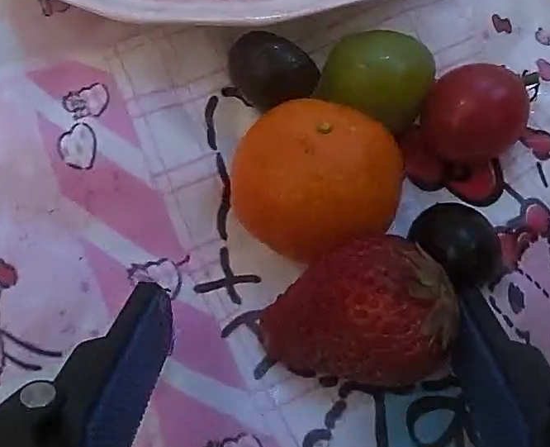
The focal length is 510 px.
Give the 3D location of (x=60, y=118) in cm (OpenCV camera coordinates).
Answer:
(-6.2, -2.9, 13.4)

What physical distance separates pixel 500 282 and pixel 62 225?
0.394ft

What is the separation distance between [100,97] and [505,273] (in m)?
0.125

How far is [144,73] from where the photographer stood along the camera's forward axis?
142mm

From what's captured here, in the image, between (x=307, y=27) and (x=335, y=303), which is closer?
(x=335, y=303)

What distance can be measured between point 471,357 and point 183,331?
72mm

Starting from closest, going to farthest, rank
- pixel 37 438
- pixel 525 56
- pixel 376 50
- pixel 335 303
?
1. pixel 37 438
2. pixel 335 303
3. pixel 376 50
4. pixel 525 56

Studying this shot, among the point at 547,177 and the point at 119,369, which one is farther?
the point at 547,177

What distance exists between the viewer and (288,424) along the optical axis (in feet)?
0.367

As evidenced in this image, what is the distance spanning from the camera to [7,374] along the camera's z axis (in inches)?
4.65

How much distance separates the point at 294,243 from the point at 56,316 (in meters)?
0.067

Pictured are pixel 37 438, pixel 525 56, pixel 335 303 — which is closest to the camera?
pixel 37 438

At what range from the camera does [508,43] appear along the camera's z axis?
0.159m

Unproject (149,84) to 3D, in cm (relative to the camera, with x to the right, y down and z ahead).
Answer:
(-3.7, -4.0, 14.2)

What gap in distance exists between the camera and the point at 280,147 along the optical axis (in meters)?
0.119

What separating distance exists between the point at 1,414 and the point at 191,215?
0.080 m

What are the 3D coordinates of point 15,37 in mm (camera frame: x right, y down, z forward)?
(-83, -56, 138)

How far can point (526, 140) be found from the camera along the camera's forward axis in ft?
0.478

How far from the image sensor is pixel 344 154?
0.116m

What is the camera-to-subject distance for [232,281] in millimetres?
135

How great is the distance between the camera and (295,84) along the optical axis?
13.4 centimetres

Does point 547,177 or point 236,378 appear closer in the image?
point 236,378
